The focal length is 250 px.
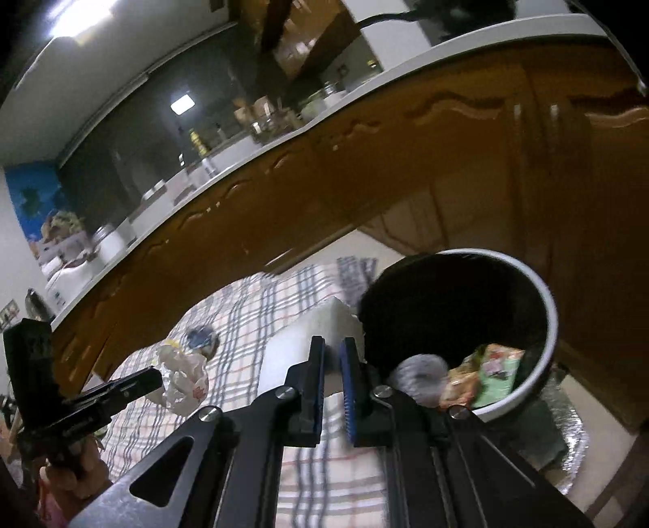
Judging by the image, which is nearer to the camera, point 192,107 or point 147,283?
point 147,283

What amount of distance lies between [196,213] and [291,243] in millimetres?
646

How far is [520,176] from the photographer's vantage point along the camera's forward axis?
1.094 ft

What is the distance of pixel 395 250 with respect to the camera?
123.0cm

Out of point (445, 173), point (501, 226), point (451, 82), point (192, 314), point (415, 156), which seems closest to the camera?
point (451, 82)

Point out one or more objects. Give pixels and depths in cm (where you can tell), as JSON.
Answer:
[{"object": "white foam block", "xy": [300, 345], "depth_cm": 13.8}, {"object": "bin", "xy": [544, 353]}]

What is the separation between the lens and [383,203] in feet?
3.342

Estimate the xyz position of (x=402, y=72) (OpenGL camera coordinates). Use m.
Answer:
(0.159, 0.453, -0.391)

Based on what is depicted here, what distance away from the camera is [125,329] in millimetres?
976

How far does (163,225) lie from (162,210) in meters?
0.566

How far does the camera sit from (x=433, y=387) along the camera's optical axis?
0.757 ft

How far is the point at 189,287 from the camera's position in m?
1.485

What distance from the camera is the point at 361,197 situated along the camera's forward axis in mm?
1208

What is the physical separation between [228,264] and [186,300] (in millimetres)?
404

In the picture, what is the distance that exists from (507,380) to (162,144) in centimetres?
248.9

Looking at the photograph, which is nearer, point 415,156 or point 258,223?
point 415,156

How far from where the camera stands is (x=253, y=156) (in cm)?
130.3

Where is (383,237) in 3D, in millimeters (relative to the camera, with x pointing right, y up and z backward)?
(280, 216, -1262)
